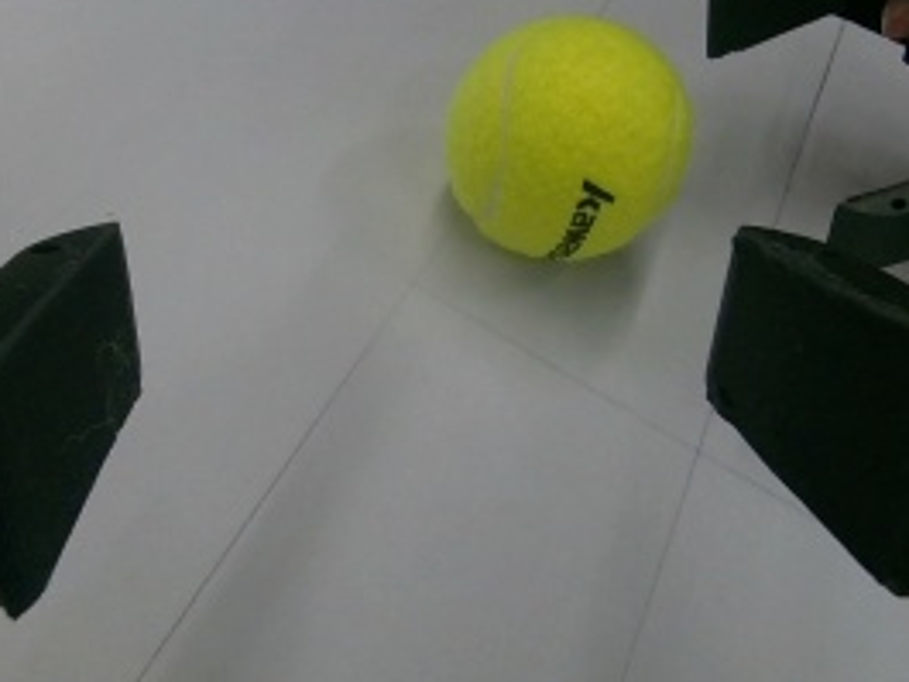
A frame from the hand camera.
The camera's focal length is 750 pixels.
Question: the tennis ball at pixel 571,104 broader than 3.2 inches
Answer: no

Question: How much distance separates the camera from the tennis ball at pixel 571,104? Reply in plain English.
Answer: Relative to the camera, the tennis ball at pixel 571,104 sits at a depth of 7.0 inches.

